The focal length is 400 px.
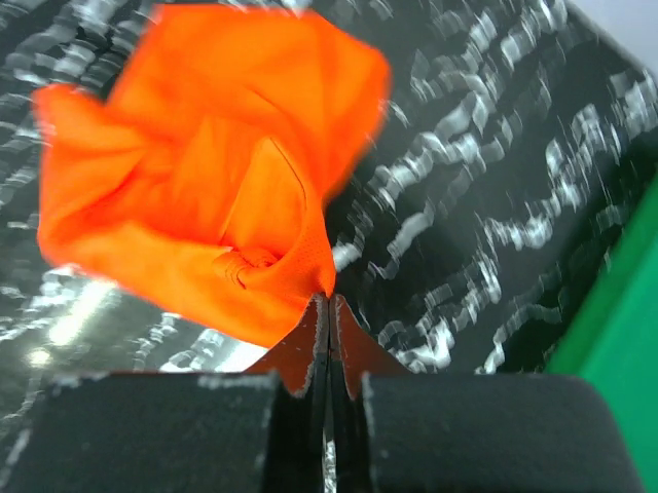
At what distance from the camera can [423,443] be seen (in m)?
0.030

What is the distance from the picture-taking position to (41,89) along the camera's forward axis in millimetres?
355

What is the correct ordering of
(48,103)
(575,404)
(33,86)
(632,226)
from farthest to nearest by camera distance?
(632,226) > (33,86) > (48,103) > (575,404)

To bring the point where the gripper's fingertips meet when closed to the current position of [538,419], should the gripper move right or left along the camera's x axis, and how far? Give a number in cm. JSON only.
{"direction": "right", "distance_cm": 1.8}

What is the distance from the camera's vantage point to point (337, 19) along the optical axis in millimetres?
380

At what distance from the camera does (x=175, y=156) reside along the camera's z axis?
34.8cm

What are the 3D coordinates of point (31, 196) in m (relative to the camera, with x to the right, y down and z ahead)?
(-0.267, -0.048, 0.352)

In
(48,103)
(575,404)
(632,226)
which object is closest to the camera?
(575,404)

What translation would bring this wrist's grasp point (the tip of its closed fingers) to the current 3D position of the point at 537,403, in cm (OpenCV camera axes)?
(1.8, -0.7, -11.7)

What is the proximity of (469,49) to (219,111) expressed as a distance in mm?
247

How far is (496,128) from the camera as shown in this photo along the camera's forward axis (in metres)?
0.390

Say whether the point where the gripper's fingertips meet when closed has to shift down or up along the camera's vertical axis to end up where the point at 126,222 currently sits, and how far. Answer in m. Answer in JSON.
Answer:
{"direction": "up", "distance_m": 0.042}

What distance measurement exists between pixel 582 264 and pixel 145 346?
1.382ft

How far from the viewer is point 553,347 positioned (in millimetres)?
389

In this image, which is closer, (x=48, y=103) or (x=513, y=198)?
(x=48, y=103)

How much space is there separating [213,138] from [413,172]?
18.5cm

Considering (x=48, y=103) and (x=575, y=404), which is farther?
(x=48, y=103)

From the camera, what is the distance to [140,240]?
12.49 inches

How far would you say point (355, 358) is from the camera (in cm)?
8.7

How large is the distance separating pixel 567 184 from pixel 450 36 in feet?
0.606

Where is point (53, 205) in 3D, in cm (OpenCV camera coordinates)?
(-22.2, -3.6, 31.7)

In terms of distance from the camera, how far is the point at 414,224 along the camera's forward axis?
381mm

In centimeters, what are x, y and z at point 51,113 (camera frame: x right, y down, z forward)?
(-23.2, -11.4, 32.9)

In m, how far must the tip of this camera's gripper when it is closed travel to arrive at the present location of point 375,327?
0.235

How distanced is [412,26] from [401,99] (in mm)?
73

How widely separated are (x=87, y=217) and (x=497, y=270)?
1.201ft
